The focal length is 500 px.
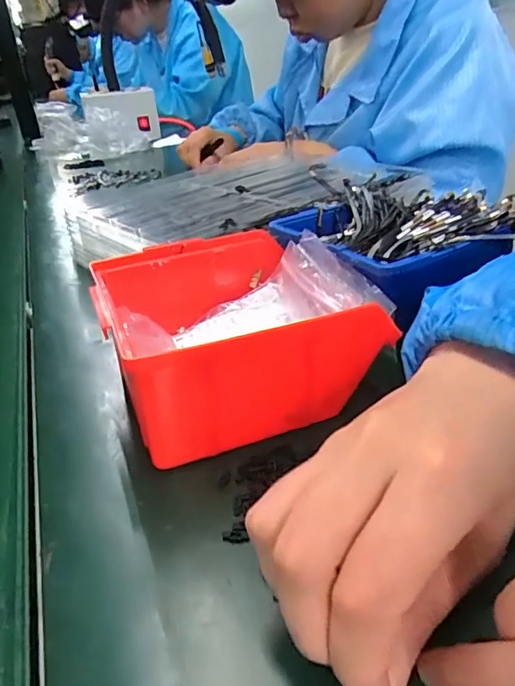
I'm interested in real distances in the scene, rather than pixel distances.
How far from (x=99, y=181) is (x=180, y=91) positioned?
1.983ft

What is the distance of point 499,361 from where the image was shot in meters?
0.203

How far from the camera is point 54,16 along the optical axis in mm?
1518

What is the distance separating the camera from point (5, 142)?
1.372 m

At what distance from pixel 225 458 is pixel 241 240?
14.9cm

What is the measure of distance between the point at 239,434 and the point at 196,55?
115.6 centimetres

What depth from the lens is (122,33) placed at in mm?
1181

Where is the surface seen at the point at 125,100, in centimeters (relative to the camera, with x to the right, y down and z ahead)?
(-25.3, -46.5, 93.5)

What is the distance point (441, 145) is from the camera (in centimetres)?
58.0

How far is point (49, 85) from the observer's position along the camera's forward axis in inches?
69.00

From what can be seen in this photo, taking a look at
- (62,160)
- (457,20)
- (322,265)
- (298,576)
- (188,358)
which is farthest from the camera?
(62,160)

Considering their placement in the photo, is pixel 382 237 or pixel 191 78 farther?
pixel 191 78

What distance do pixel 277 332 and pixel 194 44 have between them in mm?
1139

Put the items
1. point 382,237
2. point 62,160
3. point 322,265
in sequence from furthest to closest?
point 62,160 > point 382,237 > point 322,265

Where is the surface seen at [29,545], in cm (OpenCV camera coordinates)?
(-9.7, 8.7, 21.0)

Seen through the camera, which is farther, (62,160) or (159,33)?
(159,33)

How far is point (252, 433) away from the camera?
24.5cm

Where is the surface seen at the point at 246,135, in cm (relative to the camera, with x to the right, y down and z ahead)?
(-1.8, -33.1, 78.8)

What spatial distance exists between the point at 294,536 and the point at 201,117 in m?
1.332

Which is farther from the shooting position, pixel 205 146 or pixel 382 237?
pixel 205 146

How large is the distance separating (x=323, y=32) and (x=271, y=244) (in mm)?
425

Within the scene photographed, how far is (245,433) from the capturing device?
243 mm

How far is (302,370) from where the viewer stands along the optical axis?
9.22 inches
